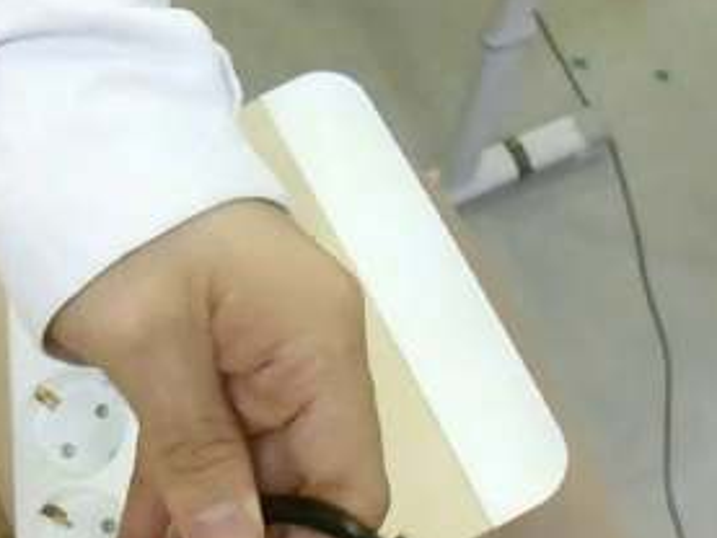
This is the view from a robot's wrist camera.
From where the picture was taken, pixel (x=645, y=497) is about 1.3m away.
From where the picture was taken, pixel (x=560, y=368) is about 1.3m away.
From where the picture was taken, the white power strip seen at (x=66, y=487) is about 0.3m away.
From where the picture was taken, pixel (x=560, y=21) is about 1.5m away.
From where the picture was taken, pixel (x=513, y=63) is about 1.0m away.
